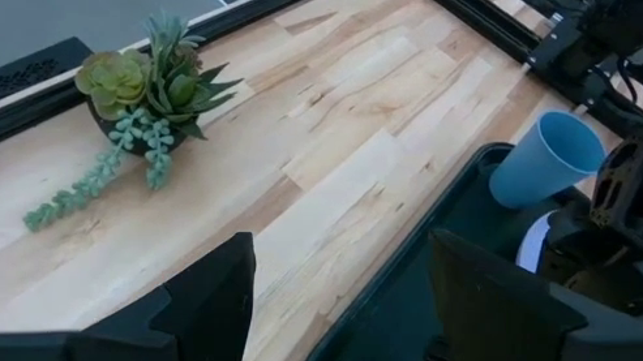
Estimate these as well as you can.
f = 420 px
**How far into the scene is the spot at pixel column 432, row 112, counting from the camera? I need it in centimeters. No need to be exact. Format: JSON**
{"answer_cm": 58}

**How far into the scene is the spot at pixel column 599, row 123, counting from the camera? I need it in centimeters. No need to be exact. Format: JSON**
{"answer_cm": 69}

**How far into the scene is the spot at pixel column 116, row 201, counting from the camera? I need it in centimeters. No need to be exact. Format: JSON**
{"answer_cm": 38}

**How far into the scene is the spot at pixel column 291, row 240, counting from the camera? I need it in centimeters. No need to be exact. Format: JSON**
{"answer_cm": 42}

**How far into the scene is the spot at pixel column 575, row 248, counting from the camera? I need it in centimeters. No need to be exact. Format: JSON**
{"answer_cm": 26}

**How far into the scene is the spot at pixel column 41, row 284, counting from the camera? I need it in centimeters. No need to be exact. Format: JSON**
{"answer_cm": 33}

